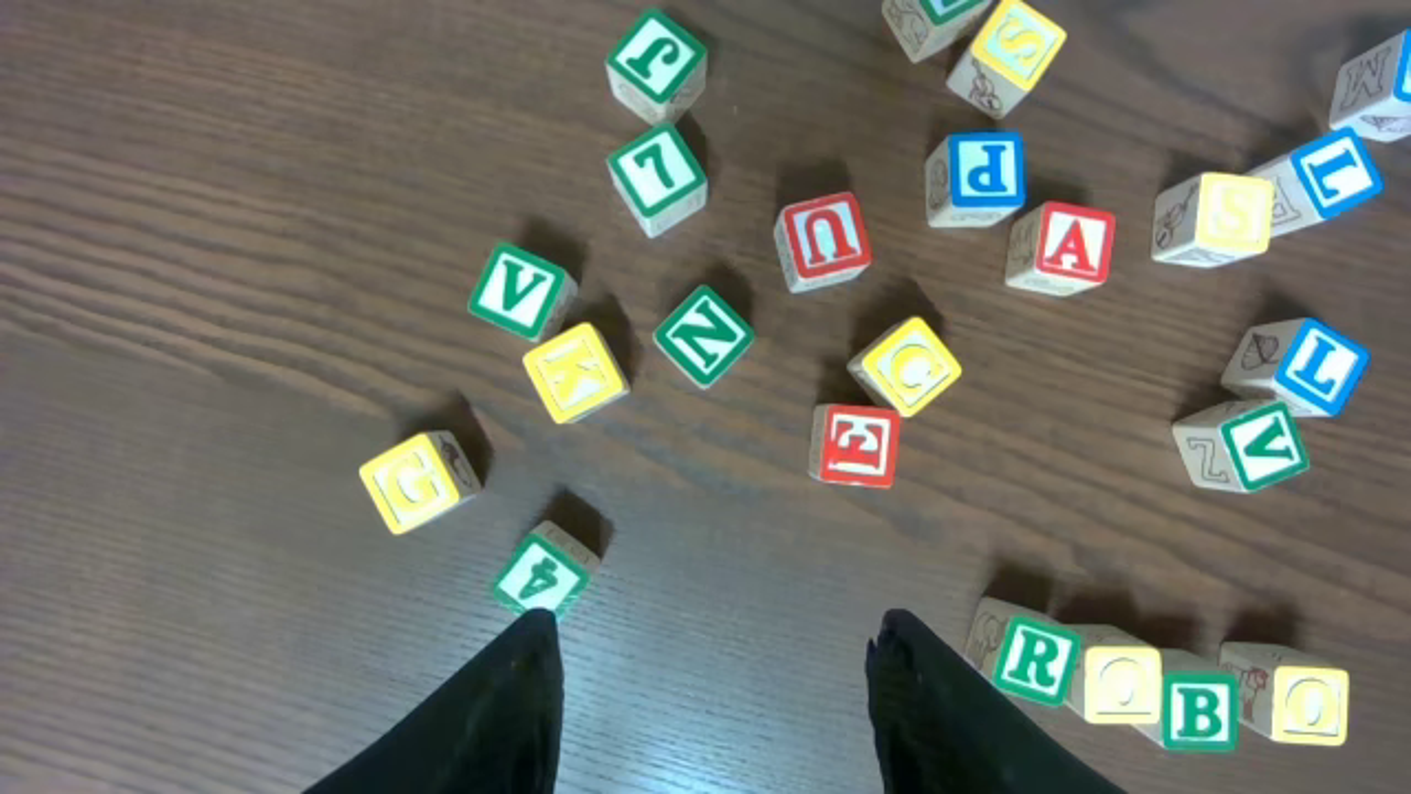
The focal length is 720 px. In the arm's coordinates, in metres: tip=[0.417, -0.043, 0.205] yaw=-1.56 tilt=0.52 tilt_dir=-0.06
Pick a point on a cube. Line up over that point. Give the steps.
Cube: pixel (1295, 362)
Going straight down, the gripper lands at: (685, 505)
Offset right in the image ≈ 0.243 m
Offset up in the image ≈ 0.061 m
Image right, in the arm's axes = (cos(yaw), sin(yaw)) = (cos(-1.56), sin(-1.56)) = (0.011, -1.000)
Image up, in the arm's axes = (-sin(yaw), cos(yaw)) = (1.000, 0.011)
Move = offset right × image right + offset up × image up = 0.243 × (0.011, -1.000) + 0.061 × (1.000, 0.011) = (0.064, -0.242) m
Goal = tip + move = (0.417, -0.043) + (0.064, -0.242) = (0.481, -0.285) m
Distance to move = √(0.064² + (-0.242)²) = 0.250 m
Lined up to begin with (within 0.02 m)? 0.250 ≥ 0.02, so no
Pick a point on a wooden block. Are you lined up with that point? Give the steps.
Wooden block: pixel (419, 477)
Going straight down, the gripper lands at: (685, 505)
Offset right in the image ≈ -0.102 m
Offset up in the image ≈ 0.012 m
Image right, in the arm's axes = (cos(yaw), sin(yaw)) = (cos(-1.56), sin(-1.56)) = (0.011, -1.000)
Image up, in the arm's axes = (-sin(yaw), cos(yaw)) = (1.000, 0.011)
Move = offset right × image right + offset up × image up = -0.102 × (0.011, -1.000) + 0.012 × (1.000, 0.011) = (0.011, 0.102) m
Goal = tip + move = (0.417, -0.043) + (0.011, 0.102) = (0.428, 0.059) m
Distance to move = √(0.011² + 0.102²) = 0.103 m
Lined up (within 0.02 m)? 0.103 ≥ 0.02, so no
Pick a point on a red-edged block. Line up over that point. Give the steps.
Red-edged block: pixel (821, 232)
Going straight down, the gripper lands at: (685, 505)
Offset right in the image ≈ 0.051 m
Offset up in the image ≈ 0.109 m
Image right, in the arm's axes = (cos(yaw), sin(yaw)) = (cos(-1.56), sin(-1.56)) = (0.011, -1.000)
Image up, in the arm's axes = (-sin(yaw), cos(yaw)) = (1.000, 0.011)
Move = offset right × image right + offset up × image up = 0.051 × (0.011, -1.000) + 0.109 × (1.000, 0.011) = (0.110, -0.050) m
Goal = tip + move = (0.417, -0.043) + (0.110, -0.050) = (0.527, -0.093) m
Distance to move = √(0.110² + (-0.050)²) = 0.121 m
Lined up to begin with (within 0.02 m)? 0.121 ≥ 0.02, so no
